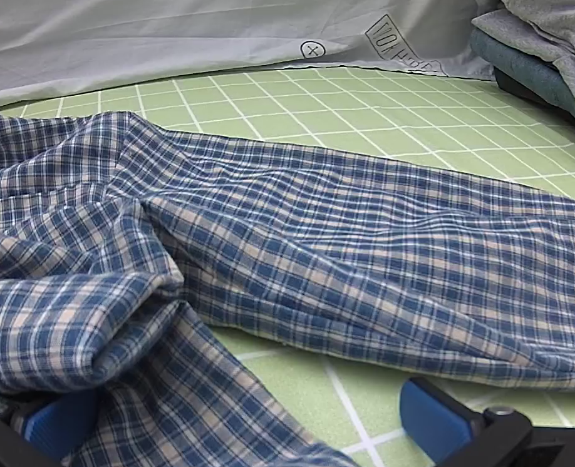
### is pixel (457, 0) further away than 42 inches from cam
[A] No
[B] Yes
[A] No

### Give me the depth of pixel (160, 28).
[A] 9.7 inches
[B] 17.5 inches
[B] 17.5 inches

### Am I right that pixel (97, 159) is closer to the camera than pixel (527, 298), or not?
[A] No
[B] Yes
[A] No

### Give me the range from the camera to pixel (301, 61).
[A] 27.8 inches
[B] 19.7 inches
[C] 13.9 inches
[B] 19.7 inches

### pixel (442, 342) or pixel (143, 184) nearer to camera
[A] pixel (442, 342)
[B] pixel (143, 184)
[A] pixel (442, 342)

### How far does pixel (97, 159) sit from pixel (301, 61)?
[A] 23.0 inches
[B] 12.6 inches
[B] 12.6 inches

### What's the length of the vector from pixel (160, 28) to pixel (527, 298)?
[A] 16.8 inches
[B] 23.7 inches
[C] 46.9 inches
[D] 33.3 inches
[A] 16.8 inches

